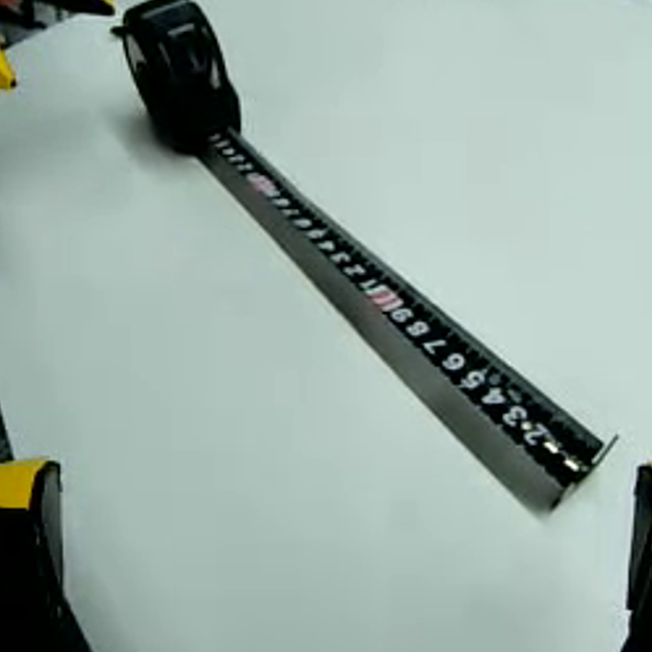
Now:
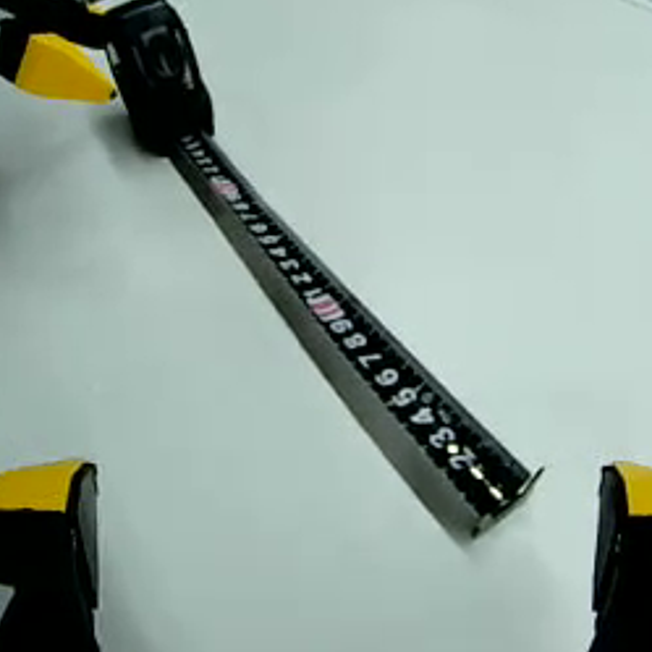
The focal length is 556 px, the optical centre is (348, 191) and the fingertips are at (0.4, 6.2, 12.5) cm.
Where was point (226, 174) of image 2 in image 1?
[261, 170]
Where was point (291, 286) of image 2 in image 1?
[347, 278]
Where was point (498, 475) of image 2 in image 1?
[573, 447]
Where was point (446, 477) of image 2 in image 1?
[524, 453]
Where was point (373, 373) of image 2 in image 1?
[440, 358]
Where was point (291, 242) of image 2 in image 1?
[339, 235]
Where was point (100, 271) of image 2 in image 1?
[131, 265]
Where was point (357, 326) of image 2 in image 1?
[417, 314]
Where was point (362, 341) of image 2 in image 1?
[425, 328]
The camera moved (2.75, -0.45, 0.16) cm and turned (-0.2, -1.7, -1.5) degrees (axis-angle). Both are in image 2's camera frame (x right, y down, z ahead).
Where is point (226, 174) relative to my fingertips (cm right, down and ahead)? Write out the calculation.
In image 1: (261, 170)
Lens distortion: small
Corrected for the turn = (261, 170) rotated by (0.2, 1.7, 1.5) degrees = (278, 166)
Parallax in x = 278 - 226 = 52 px
Pixels from centre = 278 - 348 = -70 px
Depth = (focal length × move right - pixels from centre × move ahead) / parallax = (556 × 2.75 - (-70) × 0.16) / 52 = (1529 - (-11.2)) / 52 = 1540.2 / 52 = 29.6 cm
Right of the camera = (x - centre x) × depth / focal length = (226 - 348) × 29.6 / 556 = -6.5 cm
Down from the camera = (y - centre y) × depth / focal length = (174 - 191) × 29.6 / 556 = -0.9 cm
From the fingertips = (right, down, depth) - fingertips = (-6.5, -0.9, 29.6) - (0.4, 6.2, 12.5) = (-6.9, -7.1, 17.1) cm
Between the fingers? no
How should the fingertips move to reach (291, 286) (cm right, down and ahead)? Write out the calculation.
In image 1: (347, 278)
Lens distortion: small
Corrected for the turn = (347, 278) rotated by (0.2, 1.7, 1.5) degrees = (361, 276)
Parallax in x = 361 - 291 = 70 px
Pixels from centre = 361 - 348 = 13 px
Depth = (focal length × move right - pixels from centre × move ahead) / parallax = (556 × 2.75 - 13 × 0.16) / 70 = (1529 - 2.08) / 70 = 1526.92 / 70 = 21.8 cm
Right of the camera = (x - centre x) × depth / focal length = (291 - 348) × 21.8 / 556 = -2.2 cm
Down from the camera = (y - centre y) × depth / focal length = (286 - 191) × 21.8 / 556 = 3.7 cm
From the fingertips = (right, down, depth) - fingertips = (-2.2, 3.7, 21.8) - (0.4, 6.2, 12.5) = (-2.6, -2.5, 9.3) cm
Between the fingers? no
